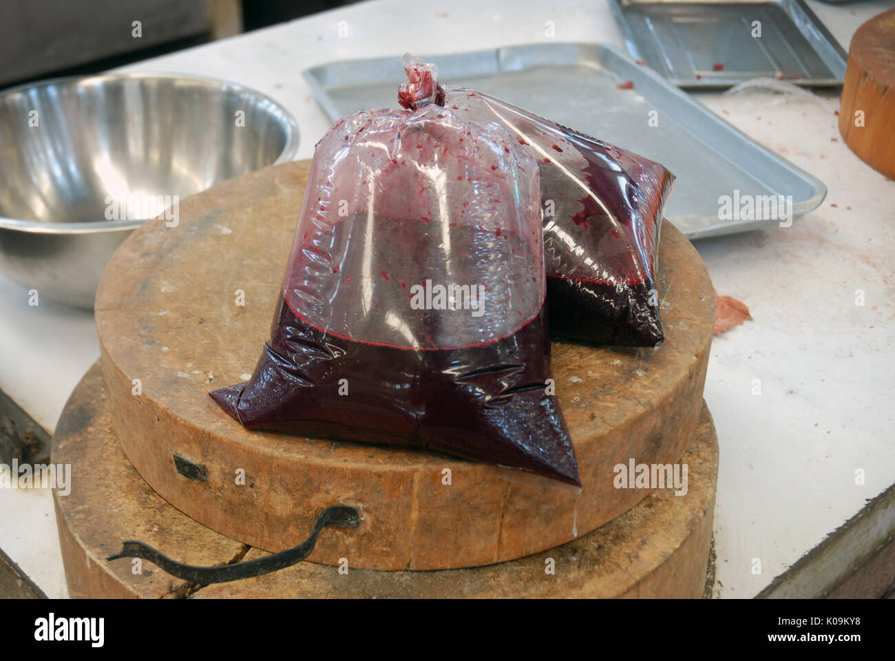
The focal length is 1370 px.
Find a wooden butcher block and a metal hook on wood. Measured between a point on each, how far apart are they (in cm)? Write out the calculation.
Wooden butcher block: at (563, 571), depth: about 79.6 cm
Metal hook on wood: at (247, 566), depth: about 75.4 cm
Offset across the image: about 17.8 cm
Depth offset = 79.6 - 75.4 = 4.2 cm
Distance = sqrt(offset across the image^2 + depth offset^2) = sqrt(17.8^2 + 4.2^2) = 18.3 cm
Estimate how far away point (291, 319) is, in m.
0.758
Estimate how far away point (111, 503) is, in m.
0.835
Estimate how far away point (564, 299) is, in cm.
82.7
